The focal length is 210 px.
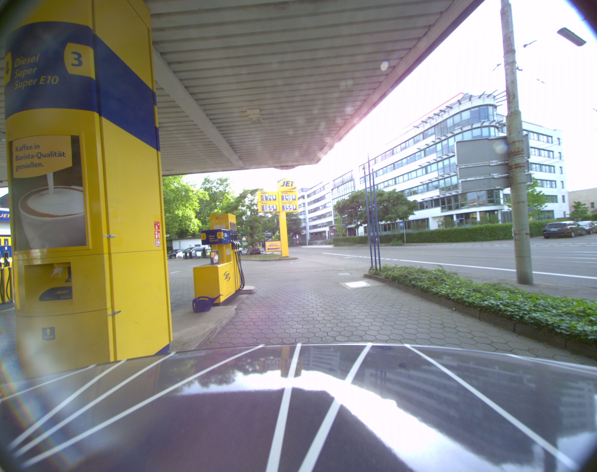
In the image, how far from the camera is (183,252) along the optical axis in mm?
27211

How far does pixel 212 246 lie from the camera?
5.03m

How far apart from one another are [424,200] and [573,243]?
74.7 feet

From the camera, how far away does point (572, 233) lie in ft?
67.5

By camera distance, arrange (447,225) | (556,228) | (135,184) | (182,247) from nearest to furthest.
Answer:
(135,184), (556,228), (447,225), (182,247)

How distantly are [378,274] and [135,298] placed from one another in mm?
7501

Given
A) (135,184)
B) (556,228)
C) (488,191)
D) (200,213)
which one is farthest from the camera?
(200,213)

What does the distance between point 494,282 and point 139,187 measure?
9872 mm

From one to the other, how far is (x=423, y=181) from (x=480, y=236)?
55.5 feet

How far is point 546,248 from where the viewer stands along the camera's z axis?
15.1 meters

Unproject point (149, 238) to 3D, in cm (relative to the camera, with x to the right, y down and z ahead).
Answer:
(-183, 0, 255)

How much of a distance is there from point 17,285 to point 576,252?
2142 centimetres

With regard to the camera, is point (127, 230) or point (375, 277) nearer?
point (127, 230)

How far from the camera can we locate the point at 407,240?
1285 inches

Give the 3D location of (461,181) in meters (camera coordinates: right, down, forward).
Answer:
(4.84, -1.70, 6.27)

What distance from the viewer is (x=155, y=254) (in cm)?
266

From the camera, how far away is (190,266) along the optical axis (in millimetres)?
19202

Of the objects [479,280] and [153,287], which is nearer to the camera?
[153,287]

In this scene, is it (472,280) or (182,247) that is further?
(182,247)

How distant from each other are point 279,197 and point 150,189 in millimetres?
18488

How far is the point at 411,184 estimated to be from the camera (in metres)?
40.2

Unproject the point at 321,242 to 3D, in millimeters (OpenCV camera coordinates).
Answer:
(6672, 1133, 62925)

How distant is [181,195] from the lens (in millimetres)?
37441
